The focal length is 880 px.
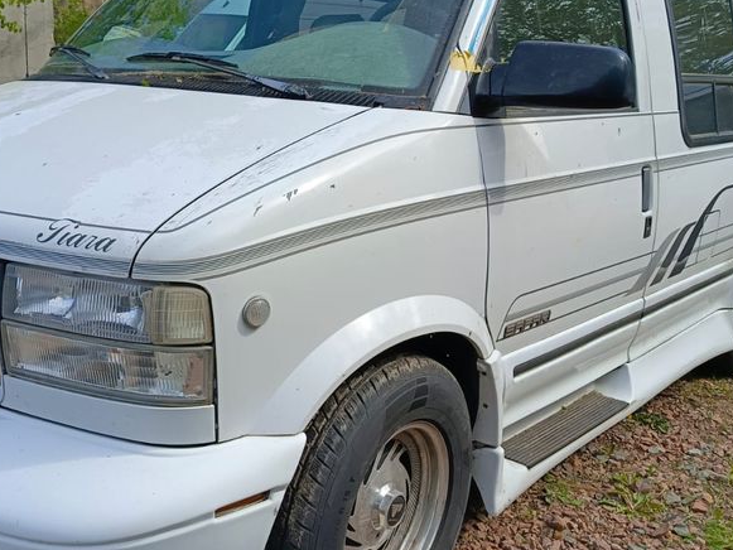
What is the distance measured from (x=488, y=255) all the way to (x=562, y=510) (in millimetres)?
1336

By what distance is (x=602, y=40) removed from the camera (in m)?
3.28

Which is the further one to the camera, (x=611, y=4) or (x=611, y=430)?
(x=611, y=430)

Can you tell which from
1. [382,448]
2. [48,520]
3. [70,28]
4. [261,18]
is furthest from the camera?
[70,28]

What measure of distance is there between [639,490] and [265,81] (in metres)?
2.32

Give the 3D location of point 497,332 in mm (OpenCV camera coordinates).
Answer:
(400, 175, 2753)

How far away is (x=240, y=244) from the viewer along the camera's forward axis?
6.22ft

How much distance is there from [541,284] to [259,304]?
48.8 inches

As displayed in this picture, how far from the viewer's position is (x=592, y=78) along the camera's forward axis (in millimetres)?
2484

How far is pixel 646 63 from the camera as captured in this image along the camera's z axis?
11.2 ft

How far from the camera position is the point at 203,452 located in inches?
75.8

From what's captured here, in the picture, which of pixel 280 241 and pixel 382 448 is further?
pixel 382 448

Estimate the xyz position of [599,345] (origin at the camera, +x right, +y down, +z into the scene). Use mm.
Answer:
(876, 262, 3415)

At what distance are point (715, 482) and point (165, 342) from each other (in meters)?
2.81

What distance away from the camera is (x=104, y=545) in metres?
1.81

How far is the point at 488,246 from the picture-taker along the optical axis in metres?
2.64

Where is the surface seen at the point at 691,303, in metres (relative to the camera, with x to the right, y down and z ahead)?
(1.51, 0.13, 4.24)

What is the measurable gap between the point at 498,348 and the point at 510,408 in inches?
11.1

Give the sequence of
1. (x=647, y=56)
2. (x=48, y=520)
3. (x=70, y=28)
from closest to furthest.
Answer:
(x=48, y=520), (x=647, y=56), (x=70, y=28)

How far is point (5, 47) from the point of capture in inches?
396

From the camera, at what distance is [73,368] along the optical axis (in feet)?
6.34

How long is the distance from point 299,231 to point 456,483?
1099mm

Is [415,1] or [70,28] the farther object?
[70,28]
